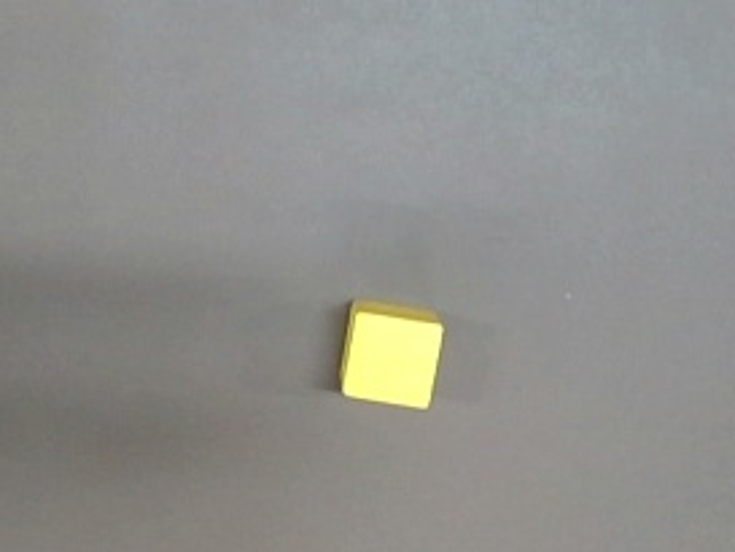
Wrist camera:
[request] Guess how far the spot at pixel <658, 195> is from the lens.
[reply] Roughly 0.627 m.
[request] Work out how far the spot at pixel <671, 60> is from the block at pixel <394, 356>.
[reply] Roughly 0.237 m.
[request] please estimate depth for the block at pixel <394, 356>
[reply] Roughly 0.587 m.
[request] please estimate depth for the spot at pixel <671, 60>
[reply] Roughly 0.616 m.
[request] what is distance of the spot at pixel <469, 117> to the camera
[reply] Roughly 0.615 m.
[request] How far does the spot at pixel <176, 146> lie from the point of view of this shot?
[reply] Roughly 0.610 m.
